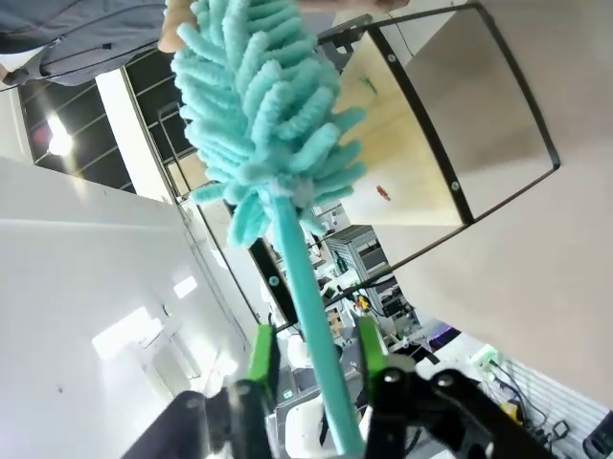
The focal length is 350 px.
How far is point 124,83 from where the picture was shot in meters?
4.369

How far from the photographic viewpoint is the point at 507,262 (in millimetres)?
581

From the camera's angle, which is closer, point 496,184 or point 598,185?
point 598,185

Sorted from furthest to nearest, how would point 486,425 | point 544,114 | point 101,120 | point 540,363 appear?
point 101,120, point 540,363, point 544,114, point 486,425

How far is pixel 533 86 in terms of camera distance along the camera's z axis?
0.310 meters

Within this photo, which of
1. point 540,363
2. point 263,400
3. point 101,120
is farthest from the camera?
point 101,120

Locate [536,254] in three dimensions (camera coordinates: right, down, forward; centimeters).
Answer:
(37.6, 2.3, 46.7)

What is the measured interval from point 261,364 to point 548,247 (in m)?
0.492

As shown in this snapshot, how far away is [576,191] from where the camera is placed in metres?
0.322

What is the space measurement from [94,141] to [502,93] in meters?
5.313

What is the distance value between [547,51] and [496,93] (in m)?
0.128

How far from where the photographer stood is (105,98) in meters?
4.303

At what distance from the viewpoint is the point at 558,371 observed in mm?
497

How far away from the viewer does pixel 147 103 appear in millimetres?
4625

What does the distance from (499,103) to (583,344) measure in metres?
0.390

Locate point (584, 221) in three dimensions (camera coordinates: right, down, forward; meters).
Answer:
(0.347, -0.023, 0.325)

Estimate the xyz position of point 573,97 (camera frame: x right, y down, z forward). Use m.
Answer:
(0.282, -0.148, 0.258)

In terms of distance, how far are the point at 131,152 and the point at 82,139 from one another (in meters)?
0.819

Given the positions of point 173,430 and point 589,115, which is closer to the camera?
point 173,430

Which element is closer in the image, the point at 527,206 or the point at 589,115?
the point at 589,115

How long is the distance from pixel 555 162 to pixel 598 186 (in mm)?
72

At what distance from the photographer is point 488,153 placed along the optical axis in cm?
48.3

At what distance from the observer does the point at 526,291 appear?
54.4 centimetres
